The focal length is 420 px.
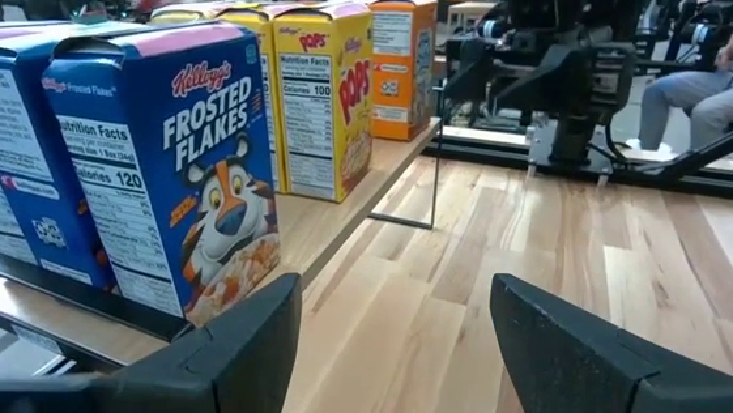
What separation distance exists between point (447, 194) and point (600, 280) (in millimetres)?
251

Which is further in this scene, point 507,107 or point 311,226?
point 507,107

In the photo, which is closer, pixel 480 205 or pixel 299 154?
pixel 299 154

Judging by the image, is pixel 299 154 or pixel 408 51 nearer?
pixel 299 154

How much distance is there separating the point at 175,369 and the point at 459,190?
2.049 ft

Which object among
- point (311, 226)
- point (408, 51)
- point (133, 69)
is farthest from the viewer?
point (408, 51)

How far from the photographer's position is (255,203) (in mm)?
207

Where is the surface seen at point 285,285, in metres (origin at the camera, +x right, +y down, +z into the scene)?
(-0.019, 0.018, 0.096)

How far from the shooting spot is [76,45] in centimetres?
14.2

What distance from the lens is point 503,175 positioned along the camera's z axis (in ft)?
2.322

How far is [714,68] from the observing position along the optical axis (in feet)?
4.877

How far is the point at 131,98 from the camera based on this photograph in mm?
136

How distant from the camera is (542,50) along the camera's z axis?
0.388 m

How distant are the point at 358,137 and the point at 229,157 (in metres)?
0.145

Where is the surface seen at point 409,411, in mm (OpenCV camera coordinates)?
(33, 157, 320)

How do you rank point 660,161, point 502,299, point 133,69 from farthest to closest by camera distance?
1. point 660,161
2. point 133,69
3. point 502,299

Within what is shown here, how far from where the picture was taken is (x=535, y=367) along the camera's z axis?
3.30 inches

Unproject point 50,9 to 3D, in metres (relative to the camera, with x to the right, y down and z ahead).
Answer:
(-2.438, -1.515, 3.255)

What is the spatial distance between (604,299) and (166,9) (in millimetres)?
466

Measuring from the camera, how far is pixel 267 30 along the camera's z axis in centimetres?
26.2

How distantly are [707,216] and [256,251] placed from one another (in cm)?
64.3

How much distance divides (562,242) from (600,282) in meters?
0.082

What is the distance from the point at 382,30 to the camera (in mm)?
376
